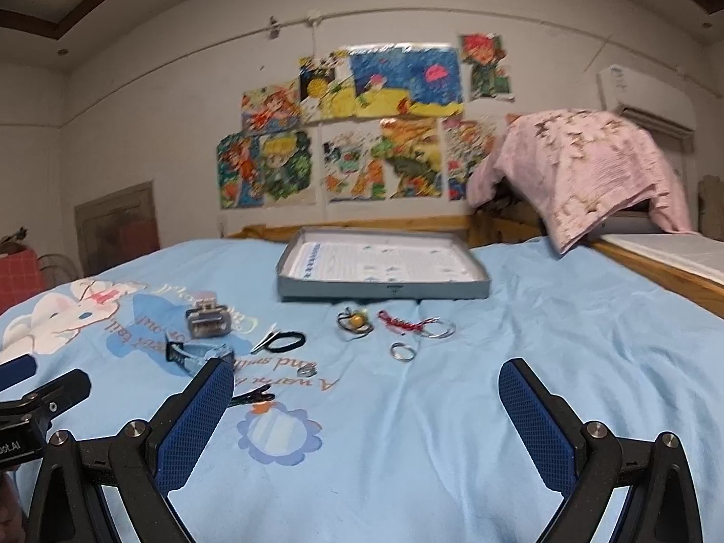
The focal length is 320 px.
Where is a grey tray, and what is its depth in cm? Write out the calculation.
Position in the image: (325, 262)
Opposite edges: (277, 263), (480, 263)
Size in pixels = 480 - 277 = 203 px
Physical size ≈ 37.6 cm
Distance = focal length × physical size / size in pixels = 320 × 37.6 / 203 = 59.3 cm
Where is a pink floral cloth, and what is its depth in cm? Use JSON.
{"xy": [581, 167], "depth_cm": 54.0}
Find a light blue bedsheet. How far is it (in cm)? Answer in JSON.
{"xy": [381, 472], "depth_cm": 17.4}
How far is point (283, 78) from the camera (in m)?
1.272
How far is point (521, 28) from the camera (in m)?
1.084
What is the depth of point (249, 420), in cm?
22.2
